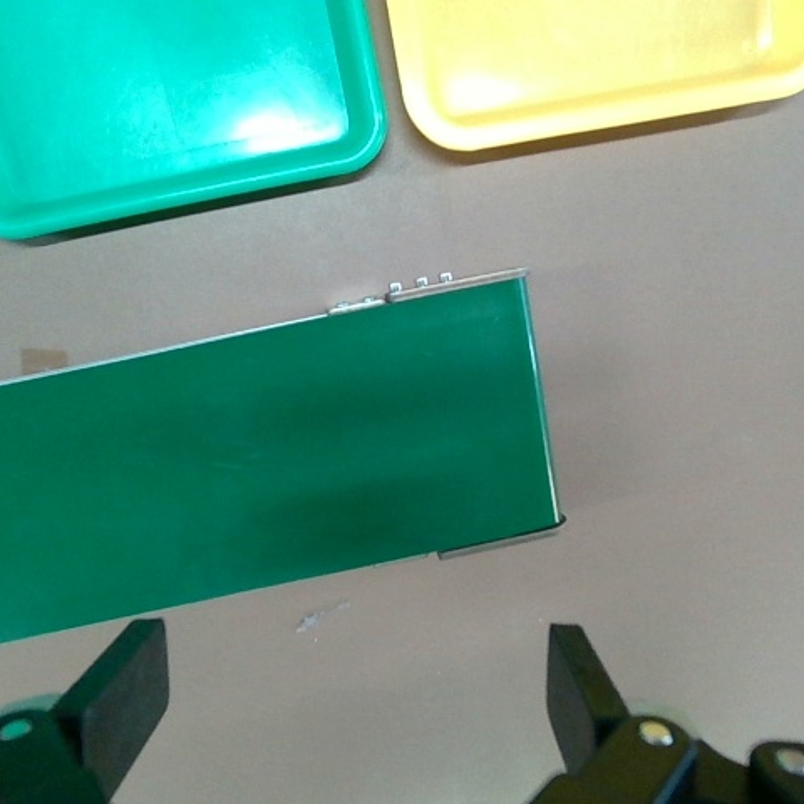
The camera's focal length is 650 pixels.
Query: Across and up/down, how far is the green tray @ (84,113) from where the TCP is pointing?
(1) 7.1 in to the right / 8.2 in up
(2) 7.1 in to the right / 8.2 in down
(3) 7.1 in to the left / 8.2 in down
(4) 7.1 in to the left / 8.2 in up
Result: (4)
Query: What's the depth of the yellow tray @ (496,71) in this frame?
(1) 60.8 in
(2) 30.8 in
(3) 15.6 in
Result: (3)
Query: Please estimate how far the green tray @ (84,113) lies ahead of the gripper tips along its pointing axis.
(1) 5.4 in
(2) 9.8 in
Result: (2)
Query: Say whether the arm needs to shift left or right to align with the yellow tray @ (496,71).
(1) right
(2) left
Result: (1)
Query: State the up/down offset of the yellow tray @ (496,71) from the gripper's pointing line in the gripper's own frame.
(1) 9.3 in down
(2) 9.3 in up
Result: (2)
